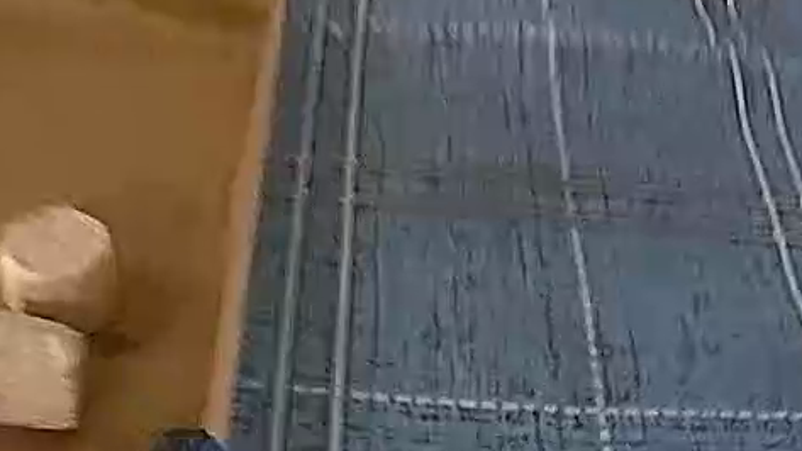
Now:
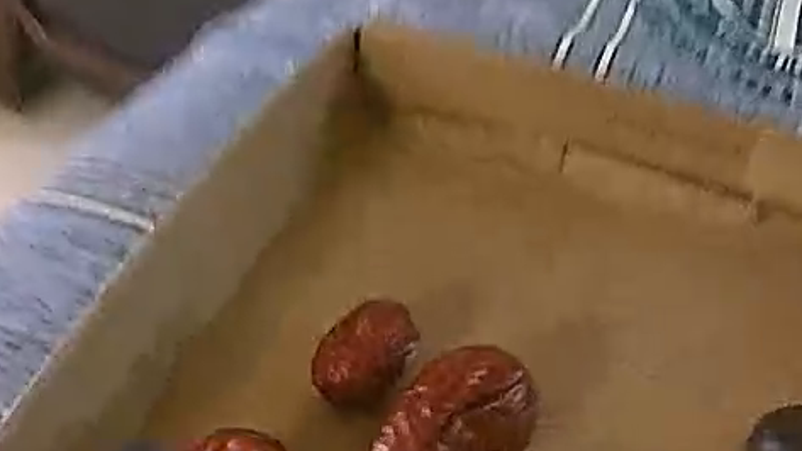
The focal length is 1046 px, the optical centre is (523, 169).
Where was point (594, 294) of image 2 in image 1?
out of view
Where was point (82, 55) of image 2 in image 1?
out of view
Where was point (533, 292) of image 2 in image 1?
out of view
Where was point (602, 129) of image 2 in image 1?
out of view
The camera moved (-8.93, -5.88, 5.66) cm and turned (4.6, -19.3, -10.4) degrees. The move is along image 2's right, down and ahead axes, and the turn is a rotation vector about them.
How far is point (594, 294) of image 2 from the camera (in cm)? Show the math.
In image 1: out of view, so can't triangulate
Depth ≈ 28.8 cm
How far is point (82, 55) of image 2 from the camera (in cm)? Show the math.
In image 1: out of view, so can't triangulate
Depth ≈ 126.3 cm
